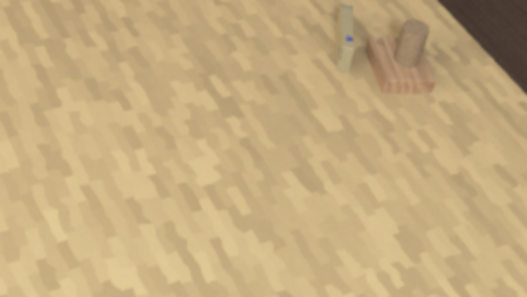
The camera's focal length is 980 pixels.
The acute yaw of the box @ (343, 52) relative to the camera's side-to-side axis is 87 deg.
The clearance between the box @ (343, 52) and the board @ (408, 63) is 19 mm.
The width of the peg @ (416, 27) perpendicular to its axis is 27 mm.
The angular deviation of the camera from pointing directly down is 46 deg.
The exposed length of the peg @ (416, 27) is 41 mm.
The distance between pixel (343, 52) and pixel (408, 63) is 67 mm.
